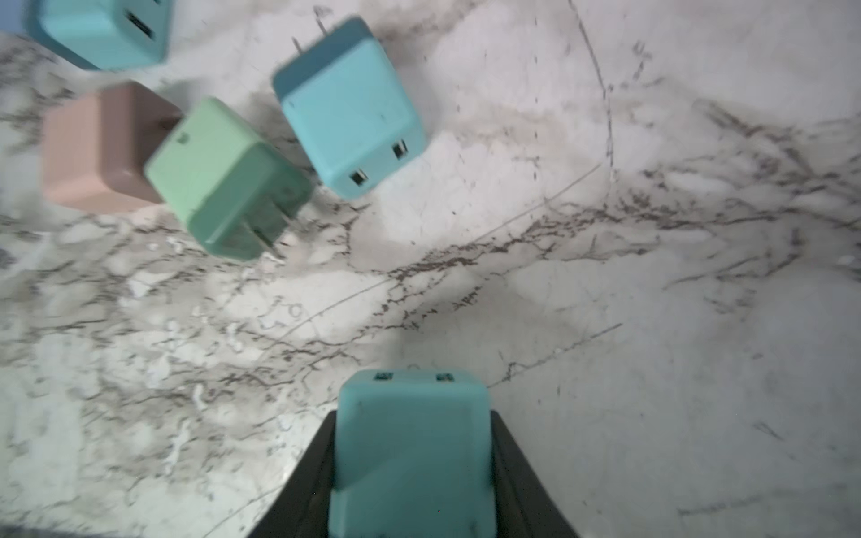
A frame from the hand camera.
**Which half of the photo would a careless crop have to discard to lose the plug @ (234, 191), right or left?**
Left.

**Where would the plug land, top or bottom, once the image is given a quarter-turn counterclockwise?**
Bottom.

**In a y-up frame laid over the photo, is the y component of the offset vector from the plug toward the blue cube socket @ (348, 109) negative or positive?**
Positive.

